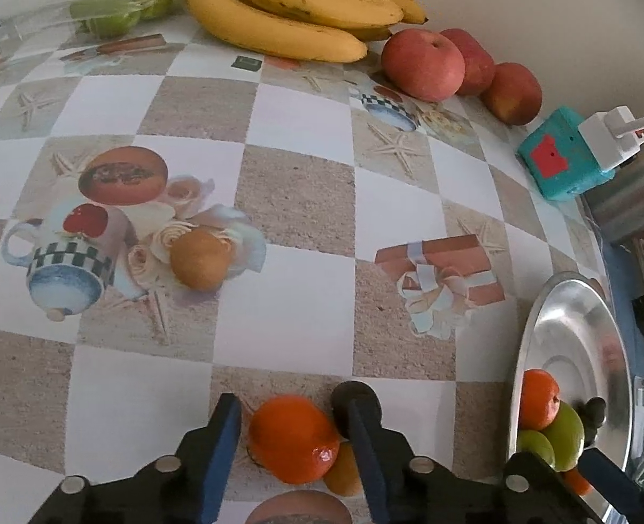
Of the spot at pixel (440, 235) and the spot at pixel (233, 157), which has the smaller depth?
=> The spot at pixel (233, 157)
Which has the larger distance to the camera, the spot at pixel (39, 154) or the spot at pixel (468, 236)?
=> The spot at pixel (468, 236)
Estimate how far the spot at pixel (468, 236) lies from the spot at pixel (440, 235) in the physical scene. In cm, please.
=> 2.8 centimetres
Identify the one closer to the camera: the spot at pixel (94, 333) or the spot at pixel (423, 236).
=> The spot at pixel (94, 333)
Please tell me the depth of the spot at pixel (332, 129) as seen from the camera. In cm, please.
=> 20.2 centimetres
